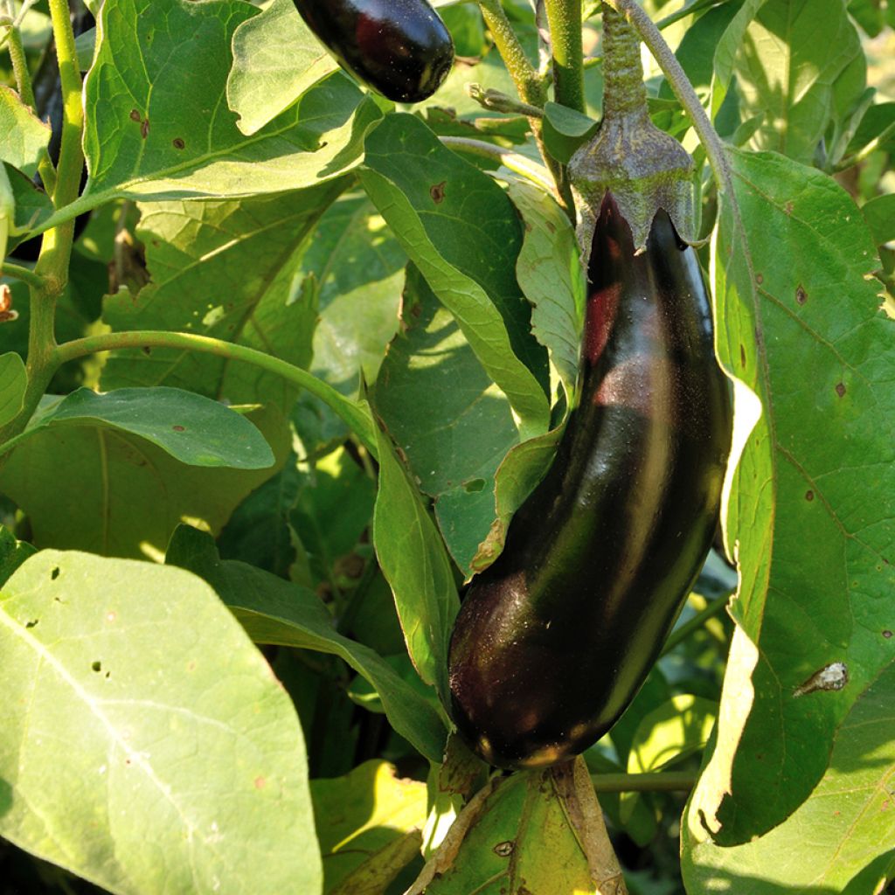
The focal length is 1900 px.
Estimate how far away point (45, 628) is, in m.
0.547
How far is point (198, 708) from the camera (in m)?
0.507
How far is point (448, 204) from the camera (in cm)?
66.3
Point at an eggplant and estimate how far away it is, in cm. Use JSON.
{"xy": [601, 516], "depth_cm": 57.1}
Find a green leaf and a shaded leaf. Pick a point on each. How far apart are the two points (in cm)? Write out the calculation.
Green leaf: at (460, 253), depth ≈ 65.8 cm
Shaded leaf: at (802, 484), depth ≈ 58.1 cm
Gap across the image ≈ 13.0 cm
Depth gap = 65.8 - 58.1 = 7.7 cm
Total distance = √(gap across the image² + depth gap²) = √(13.0² + 7.7²) = 15.1 cm
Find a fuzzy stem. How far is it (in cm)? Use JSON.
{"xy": [644, 782], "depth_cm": 69.8}
